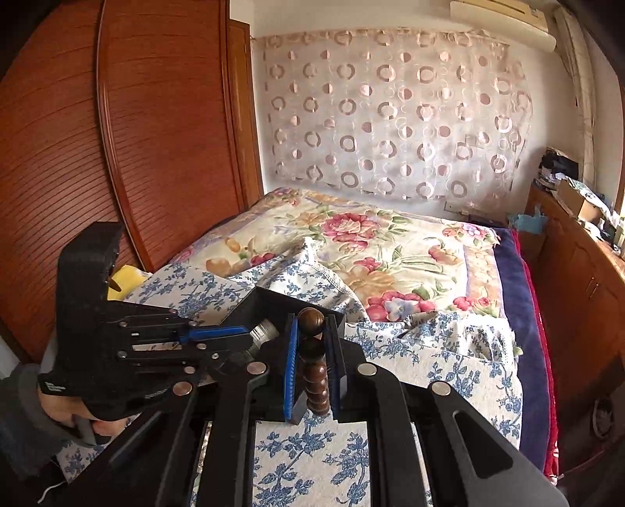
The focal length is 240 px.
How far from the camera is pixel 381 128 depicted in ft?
5.321

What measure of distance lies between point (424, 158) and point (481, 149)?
487 millimetres

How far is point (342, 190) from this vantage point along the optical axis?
2.072m

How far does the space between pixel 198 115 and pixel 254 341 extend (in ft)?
3.789

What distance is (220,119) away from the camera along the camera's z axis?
3.389 feet

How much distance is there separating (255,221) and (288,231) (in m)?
0.171

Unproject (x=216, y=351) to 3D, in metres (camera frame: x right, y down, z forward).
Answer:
(-0.072, 0.068, 0.165)

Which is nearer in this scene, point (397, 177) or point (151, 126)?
point (151, 126)

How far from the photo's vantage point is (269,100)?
181.6 cm

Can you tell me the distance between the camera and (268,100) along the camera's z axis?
1818mm

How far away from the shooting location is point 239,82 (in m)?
1.579

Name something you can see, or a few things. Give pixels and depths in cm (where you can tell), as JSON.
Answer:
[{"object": "bangle", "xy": [263, 331]}, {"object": "wooden wardrobe", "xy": [116, 155], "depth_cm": 60.6}, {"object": "dark brown bead bracelet", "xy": [314, 367]}]

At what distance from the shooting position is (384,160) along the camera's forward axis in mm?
1765

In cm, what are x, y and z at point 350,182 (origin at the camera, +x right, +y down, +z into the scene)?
(33.9, -70.1, 200.2)

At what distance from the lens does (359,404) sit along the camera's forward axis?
6.7 centimetres

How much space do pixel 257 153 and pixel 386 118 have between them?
1258mm

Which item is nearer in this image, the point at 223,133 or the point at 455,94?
the point at 223,133
